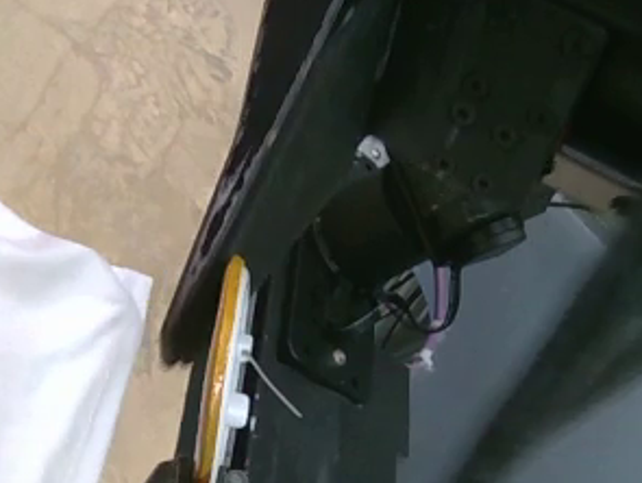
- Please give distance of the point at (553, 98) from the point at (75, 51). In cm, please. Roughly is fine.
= 34
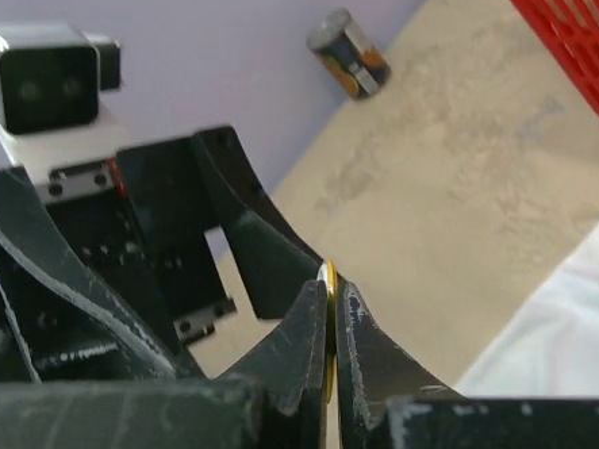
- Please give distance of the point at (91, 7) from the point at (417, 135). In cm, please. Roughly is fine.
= 42
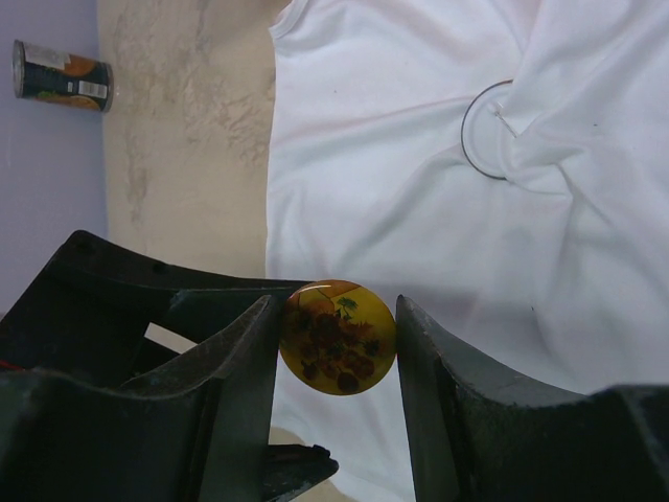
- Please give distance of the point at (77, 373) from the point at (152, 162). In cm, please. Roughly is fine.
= 41
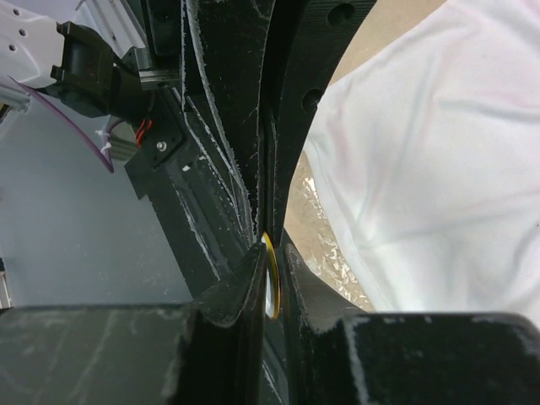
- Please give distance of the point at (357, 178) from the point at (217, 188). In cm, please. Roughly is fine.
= 18
